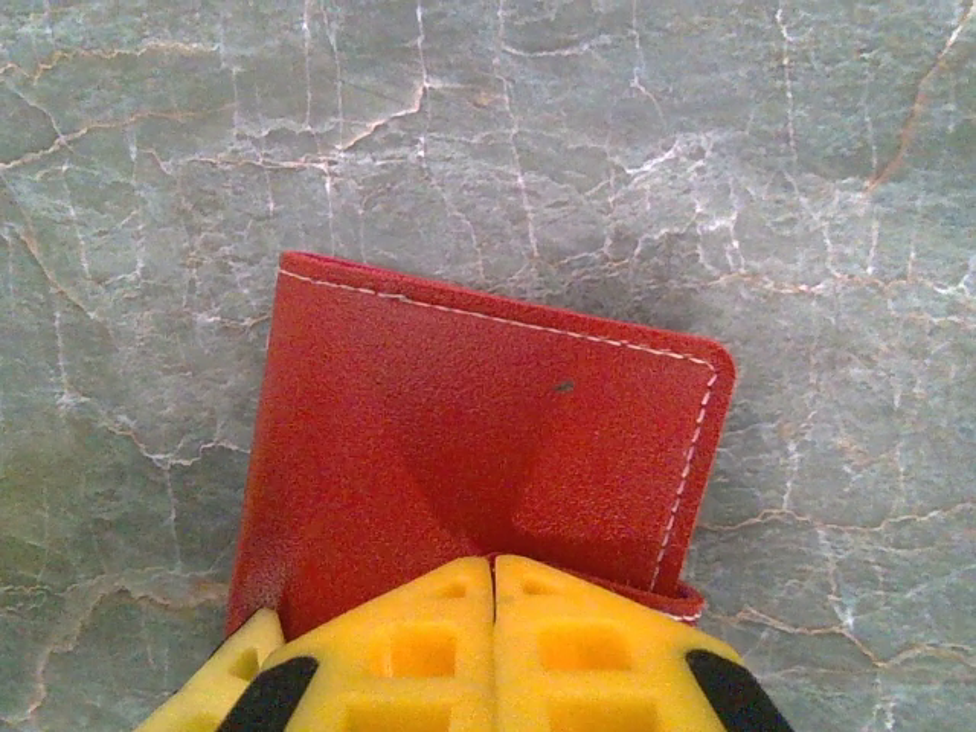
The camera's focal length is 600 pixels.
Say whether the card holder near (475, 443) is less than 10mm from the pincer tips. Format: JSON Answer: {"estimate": false}
